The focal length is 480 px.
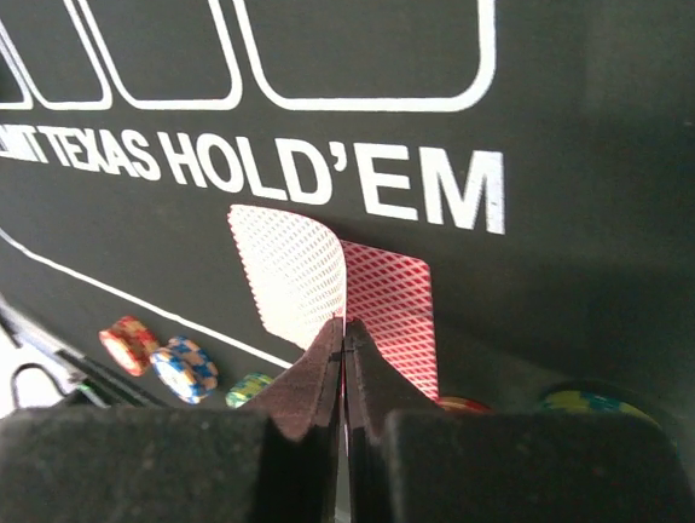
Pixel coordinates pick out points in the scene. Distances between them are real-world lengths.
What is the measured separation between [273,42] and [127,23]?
0.066 metres

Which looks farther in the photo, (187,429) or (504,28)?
(504,28)

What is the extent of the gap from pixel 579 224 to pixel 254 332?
0.165m

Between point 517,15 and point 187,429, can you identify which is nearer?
point 187,429

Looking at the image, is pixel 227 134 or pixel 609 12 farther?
pixel 227 134

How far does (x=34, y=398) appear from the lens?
56.8 centimetres

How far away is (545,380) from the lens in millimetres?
137

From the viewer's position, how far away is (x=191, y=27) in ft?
0.469

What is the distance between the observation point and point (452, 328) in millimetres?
147

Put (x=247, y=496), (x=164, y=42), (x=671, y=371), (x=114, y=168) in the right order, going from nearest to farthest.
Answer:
(x=247, y=496), (x=671, y=371), (x=164, y=42), (x=114, y=168)

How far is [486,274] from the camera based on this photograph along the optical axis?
0.421 feet

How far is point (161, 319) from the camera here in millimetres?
298

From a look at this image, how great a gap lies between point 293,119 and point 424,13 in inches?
2.03

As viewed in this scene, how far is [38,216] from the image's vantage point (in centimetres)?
33.2

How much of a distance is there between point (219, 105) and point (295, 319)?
0.292 ft

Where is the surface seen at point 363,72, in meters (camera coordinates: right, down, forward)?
(0.004, -0.047, 0.117)

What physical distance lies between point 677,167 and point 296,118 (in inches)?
3.73

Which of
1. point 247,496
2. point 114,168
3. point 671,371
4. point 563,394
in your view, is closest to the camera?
point 247,496

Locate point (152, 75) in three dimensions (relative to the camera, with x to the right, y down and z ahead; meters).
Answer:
(-0.069, -0.065, 0.167)

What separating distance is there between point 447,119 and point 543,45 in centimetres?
2.6

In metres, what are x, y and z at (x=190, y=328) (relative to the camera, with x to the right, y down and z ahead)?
(-0.092, 0.039, 0.278)

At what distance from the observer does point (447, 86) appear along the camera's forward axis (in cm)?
10.6

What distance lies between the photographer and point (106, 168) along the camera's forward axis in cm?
22.9
